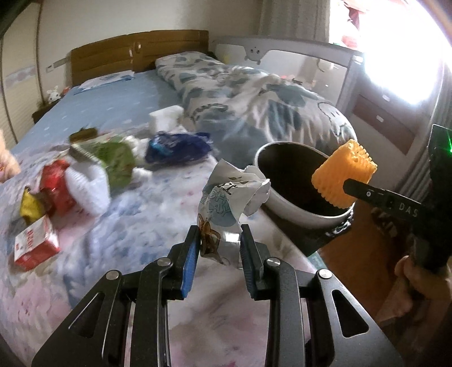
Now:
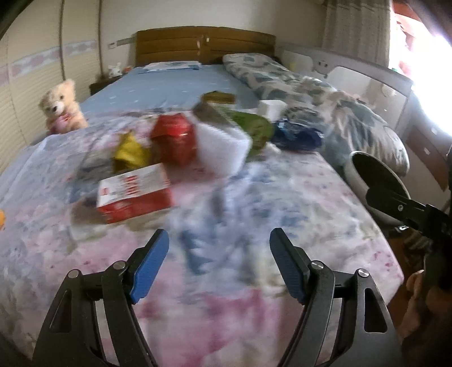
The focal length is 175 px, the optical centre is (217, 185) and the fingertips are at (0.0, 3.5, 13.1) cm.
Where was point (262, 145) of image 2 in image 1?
[130, 172]
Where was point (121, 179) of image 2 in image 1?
[25, 234]
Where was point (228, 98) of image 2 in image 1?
[91, 132]
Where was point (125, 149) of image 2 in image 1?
[24, 205]
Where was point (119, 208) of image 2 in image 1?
[26, 260]
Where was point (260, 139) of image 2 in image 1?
[124, 167]
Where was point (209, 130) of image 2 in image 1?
[72, 175]
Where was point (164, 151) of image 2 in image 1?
[50, 201]
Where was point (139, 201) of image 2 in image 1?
[35, 252]
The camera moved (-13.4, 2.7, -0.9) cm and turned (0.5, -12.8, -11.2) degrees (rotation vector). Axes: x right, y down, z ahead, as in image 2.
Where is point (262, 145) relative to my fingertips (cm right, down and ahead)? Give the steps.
Match in image 1: (130, 172)
Lens distortion: too large to triangulate
Depth by eye ≈ 25.4 cm
Right of the camera ≈ 6.8 cm
Down from the camera ≈ -6.1 cm
From the fingertips = (right, down, depth) − fingertips = (6.8, -6.1, 25.4) − (0.0, 3.5, 13.1) = (6.8, -9.6, 12.3) cm
Between the fingers? no
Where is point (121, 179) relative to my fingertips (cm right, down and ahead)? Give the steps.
Match in image 1: (25, 234)
Lens distortion: too large to triangulate
Depth by eye ≈ 18.8 cm
Right of the camera ≈ -11.6 cm
Down from the camera ≈ -0.8 cm
From the fingertips = (right, down, depth) − fingertips = (-11.6, -0.8, 18.8) − (0.0, 3.5, 13.1) = (-11.6, -4.3, 5.7) cm
Between the fingers? no
